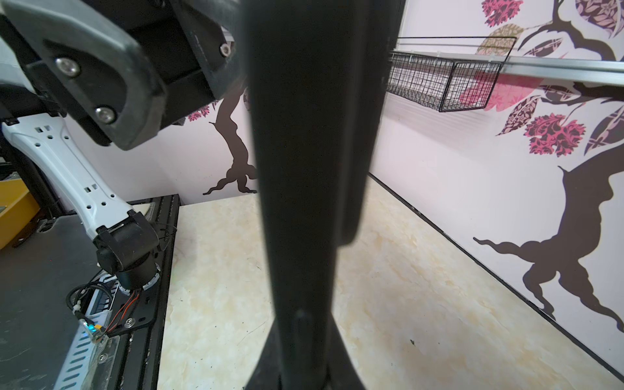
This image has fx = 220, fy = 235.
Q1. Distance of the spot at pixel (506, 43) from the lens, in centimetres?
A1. 47.4

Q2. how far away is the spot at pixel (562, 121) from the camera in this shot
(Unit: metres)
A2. 0.425

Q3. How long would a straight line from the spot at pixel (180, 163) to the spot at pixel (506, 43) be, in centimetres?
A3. 88.3

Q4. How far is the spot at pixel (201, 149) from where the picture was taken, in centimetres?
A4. 69.0

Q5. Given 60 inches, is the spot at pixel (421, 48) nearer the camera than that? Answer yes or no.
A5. Yes

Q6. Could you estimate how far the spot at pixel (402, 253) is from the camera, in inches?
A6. 22.2

